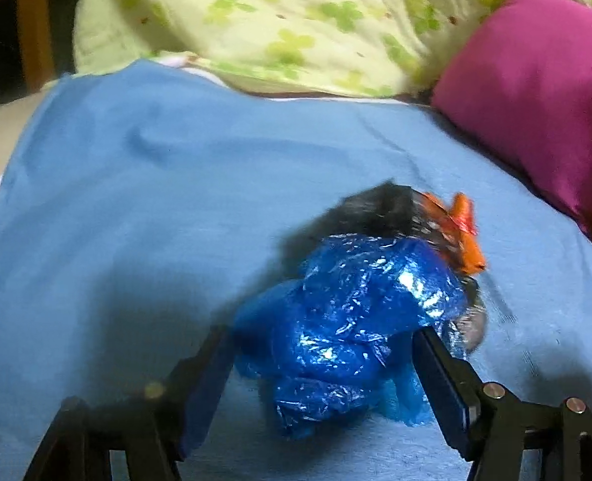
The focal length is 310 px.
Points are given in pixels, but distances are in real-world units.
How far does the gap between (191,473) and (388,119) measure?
0.47m

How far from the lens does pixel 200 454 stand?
0.388 feet

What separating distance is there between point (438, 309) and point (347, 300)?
3.5 centimetres

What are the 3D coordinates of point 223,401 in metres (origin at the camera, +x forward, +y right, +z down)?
(0.140, -0.039, 0.082)

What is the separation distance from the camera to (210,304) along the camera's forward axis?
0.18 meters

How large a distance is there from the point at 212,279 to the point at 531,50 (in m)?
0.48

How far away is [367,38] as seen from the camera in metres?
0.57

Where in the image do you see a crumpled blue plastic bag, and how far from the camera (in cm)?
[347,332], 10.3 cm

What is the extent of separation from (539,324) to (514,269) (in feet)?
0.18

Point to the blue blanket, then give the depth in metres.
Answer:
(132, 217), 0.237 metres

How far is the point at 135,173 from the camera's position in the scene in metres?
0.29

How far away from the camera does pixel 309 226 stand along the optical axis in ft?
0.76

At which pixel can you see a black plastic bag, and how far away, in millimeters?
(382, 207), 163 millimeters

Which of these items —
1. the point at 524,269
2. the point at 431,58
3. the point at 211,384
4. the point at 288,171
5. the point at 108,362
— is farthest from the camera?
the point at 431,58

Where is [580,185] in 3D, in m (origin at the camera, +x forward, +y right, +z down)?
(0.245, 0.339, -0.072)

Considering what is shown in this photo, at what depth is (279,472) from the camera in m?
0.11

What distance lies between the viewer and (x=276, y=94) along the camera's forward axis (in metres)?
0.51

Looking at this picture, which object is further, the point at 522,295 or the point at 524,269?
the point at 524,269

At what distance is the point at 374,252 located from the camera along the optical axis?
11.3 cm

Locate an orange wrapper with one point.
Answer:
(462, 237)

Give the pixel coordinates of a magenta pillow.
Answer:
[557,87]

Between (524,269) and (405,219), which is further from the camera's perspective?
(524,269)
